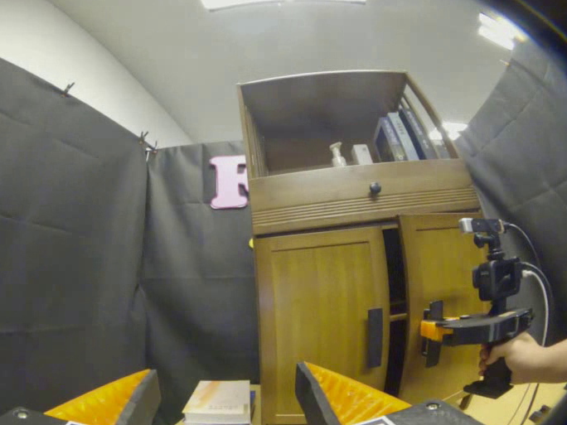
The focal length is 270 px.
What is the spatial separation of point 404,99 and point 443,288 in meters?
0.804

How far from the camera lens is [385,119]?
81.8 cm

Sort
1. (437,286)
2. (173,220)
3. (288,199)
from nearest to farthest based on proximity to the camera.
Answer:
1. (437,286)
2. (288,199)
3. (173,220)

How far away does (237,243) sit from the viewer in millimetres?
1167

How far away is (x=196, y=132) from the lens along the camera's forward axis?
119.46 inches

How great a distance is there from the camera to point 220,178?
133.9 centimetres

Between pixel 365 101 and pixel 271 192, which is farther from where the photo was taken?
pixel 365 101

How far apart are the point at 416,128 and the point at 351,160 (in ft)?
1.150

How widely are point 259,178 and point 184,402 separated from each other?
1117mm

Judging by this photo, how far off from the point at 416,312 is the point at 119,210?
3.944ft

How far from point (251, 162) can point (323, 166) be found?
1.472ft

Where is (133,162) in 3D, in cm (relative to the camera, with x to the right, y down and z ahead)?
(-80.8, -33.7, 127.0)

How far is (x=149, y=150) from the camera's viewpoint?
1.431m

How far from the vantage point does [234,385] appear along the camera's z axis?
67.6cm

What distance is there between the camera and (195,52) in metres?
1.953

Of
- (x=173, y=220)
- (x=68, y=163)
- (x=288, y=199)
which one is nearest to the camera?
(x=288, y=199)

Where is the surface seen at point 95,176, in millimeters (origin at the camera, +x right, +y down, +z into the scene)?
(-823, -215, 963)

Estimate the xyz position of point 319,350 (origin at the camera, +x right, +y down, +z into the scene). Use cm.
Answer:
(9.3, 32.6, 49.1)

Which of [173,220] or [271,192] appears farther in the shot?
[173,220]

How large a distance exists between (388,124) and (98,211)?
46.42 inches

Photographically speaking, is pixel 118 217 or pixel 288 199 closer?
pixel 288 199

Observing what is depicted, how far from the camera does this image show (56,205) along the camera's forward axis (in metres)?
0.709

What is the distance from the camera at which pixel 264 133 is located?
1097 millimetres
